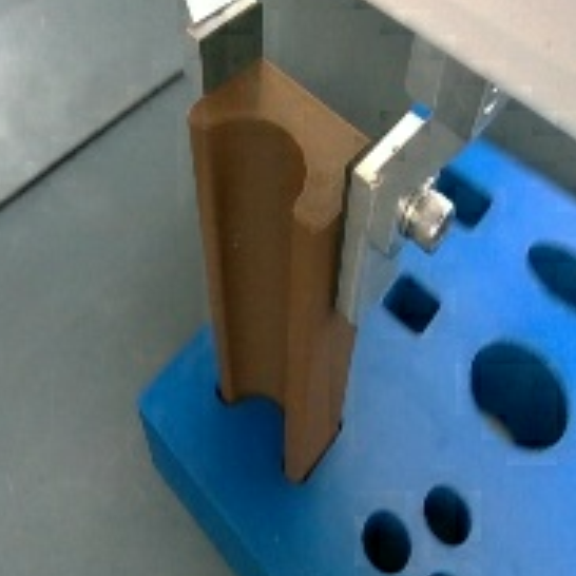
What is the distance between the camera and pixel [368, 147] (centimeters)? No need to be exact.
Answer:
approx. 12cm
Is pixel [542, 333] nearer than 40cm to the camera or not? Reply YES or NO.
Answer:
YES
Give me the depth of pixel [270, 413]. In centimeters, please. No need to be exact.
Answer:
approx. 21cm
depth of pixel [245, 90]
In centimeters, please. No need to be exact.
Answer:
approx. 14cm
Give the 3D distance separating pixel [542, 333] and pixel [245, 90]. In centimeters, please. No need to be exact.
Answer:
approx. 17cm
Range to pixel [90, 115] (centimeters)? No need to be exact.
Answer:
approx. 36cm
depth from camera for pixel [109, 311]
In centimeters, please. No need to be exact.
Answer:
approx. 29cm
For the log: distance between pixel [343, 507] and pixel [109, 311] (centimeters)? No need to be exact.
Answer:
approx. 17cm
